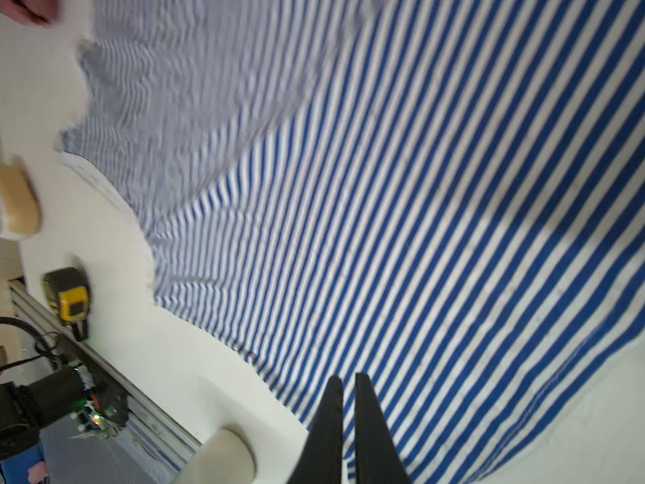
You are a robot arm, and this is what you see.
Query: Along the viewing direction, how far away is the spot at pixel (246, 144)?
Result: 0.216 meters.
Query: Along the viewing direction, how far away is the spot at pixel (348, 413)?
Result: 0.217 meters.
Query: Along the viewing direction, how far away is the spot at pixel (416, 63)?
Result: 0.148 meters.
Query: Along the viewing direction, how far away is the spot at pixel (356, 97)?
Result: 0.167 meters.
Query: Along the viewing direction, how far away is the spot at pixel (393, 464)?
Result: 0.060 meters.
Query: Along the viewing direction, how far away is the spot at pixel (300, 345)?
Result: 0.229 meters.
